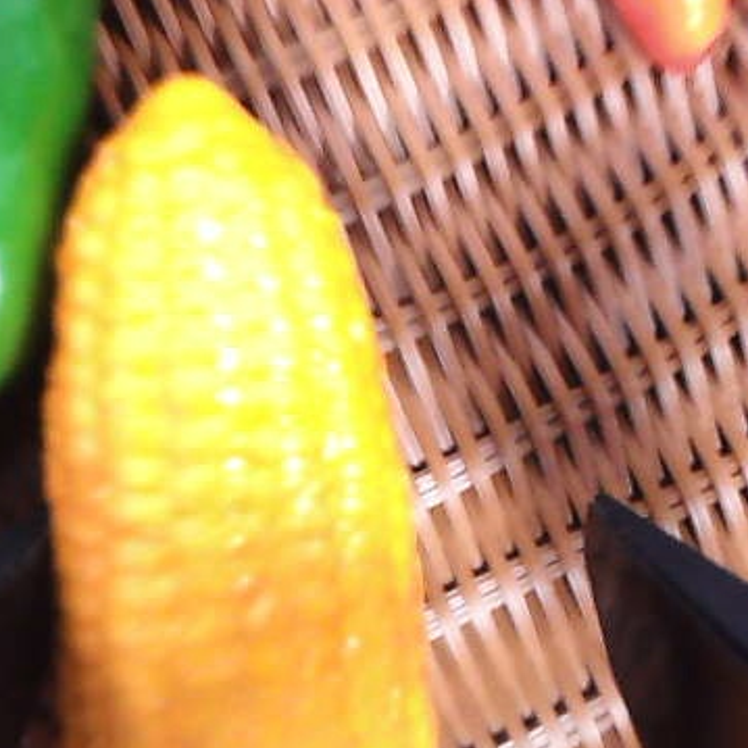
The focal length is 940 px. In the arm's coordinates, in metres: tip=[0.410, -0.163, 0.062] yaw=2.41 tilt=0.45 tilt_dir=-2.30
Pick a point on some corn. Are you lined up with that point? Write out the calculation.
Corn: pixel (232, 467)
Where the gripper would land: (338, 526)
Gap right in the picture ≈ -0.012 m
Gap up in the picture ≈ 0.009 m
Picture right, in the arm's axes = (cos(yaw), sin(yaw)) = (cos(2.41), sin(2.41)) = (-0.744, 0.668)
Picture up, in the arm's axes = (-sin(yaw), cos(yaw)) = (-0.668, -0.744)
Move = gap right × picture right + gap up × picture up = -0.012 × (-0.744, 0.668) + 0.009 × (-0.668, -0.744) = (0.003, -0.015) m
New position = tip + move = (0.410, -0.163) + (0.003, -0.015) = (0.413, -0.178) m
Distance to move = √(0.003² + (-0.015)²) = 0.015 m
Lined up (within 0.02 m)? 0.015 < 0.02, so yes
